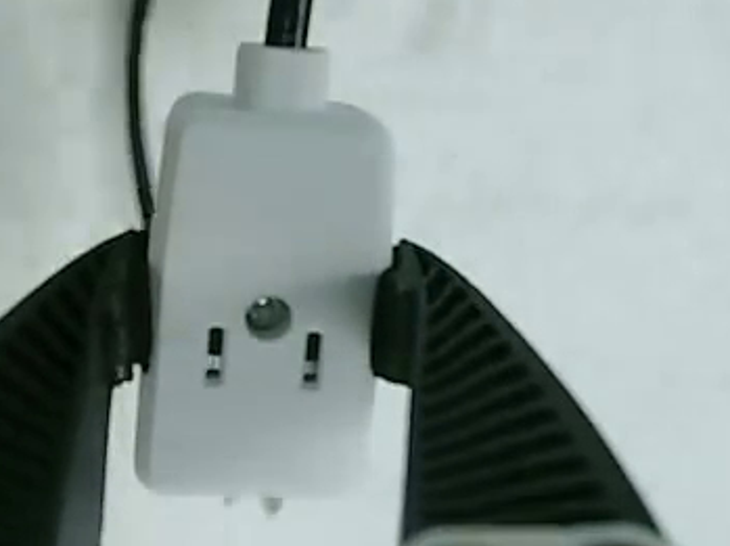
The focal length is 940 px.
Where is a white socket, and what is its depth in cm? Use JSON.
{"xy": [262, 195], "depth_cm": 12.5}
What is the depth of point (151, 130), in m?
0.19
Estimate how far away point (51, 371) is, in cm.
10.2
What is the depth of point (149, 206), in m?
0.20
